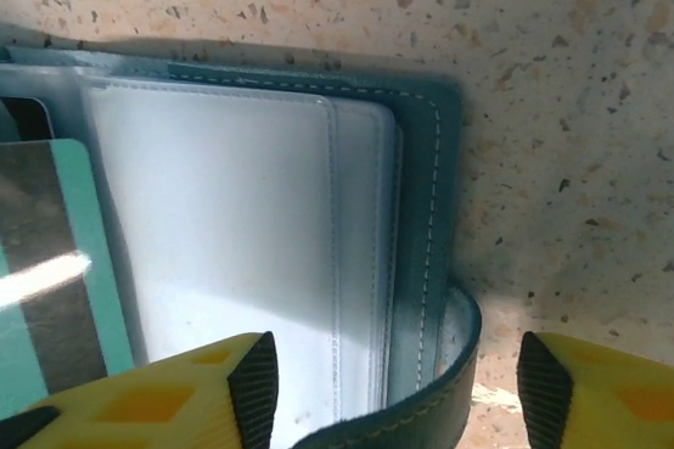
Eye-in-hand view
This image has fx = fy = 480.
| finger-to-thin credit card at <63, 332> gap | 77 millimetres. |
